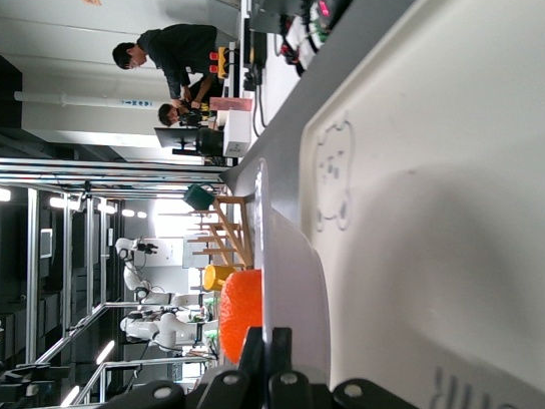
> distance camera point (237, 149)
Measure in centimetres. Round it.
About 119 cm from the camera.
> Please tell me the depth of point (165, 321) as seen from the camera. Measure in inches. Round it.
105 in from the camera.
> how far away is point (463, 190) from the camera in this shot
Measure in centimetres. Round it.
Depth: 17 cm.
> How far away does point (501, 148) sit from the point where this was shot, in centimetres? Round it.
Roughly 15 cm.
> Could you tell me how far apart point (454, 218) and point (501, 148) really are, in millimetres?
roughly 39 mm
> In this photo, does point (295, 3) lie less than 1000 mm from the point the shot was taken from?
Yes.
